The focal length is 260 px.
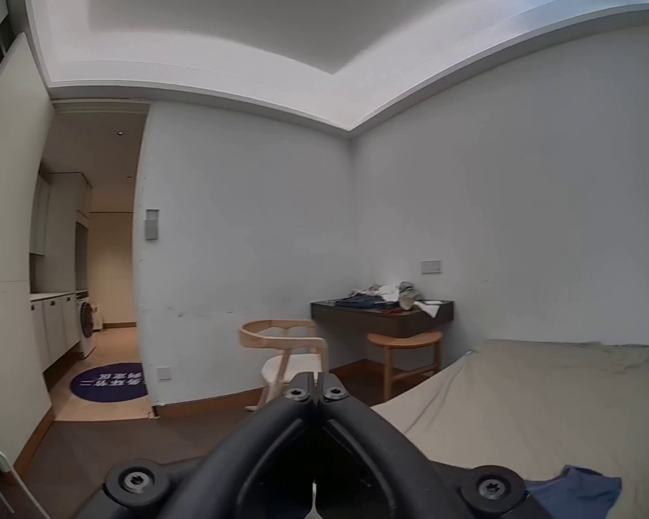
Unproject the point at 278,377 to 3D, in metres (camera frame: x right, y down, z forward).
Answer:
(-0.223, 0.576, 1.182)

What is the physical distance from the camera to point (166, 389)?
1.390 m

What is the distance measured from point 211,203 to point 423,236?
5.232ft

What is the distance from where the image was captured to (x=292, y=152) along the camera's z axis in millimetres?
2175

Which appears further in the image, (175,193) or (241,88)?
(241,88)

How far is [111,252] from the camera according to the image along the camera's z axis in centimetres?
354.9

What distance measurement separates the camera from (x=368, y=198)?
2.416 m

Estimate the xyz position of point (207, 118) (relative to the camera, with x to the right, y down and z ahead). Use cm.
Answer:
(-91.5, -110.9, 172.9)

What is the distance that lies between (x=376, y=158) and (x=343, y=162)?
358mm

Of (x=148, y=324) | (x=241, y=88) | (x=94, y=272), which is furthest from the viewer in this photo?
(x=94, y=272)

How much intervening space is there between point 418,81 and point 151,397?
10.273 feet

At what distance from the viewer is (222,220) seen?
5.755 ft

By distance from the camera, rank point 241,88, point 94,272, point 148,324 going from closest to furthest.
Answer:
point 148,324 < point 241,88 < point 94,272

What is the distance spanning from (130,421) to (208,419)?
1.844 ft

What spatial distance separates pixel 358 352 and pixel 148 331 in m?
1.782

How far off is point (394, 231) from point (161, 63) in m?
2.494

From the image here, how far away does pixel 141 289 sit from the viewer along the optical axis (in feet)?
4.526

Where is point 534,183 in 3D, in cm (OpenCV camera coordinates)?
(128.9, -46.1, 122.2)

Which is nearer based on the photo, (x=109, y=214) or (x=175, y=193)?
(x=175, y=193)

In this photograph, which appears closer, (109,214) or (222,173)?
(222,173)

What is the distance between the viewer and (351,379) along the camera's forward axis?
215.1 centimetres

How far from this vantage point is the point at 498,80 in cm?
129.8

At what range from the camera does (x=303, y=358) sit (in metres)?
1.571
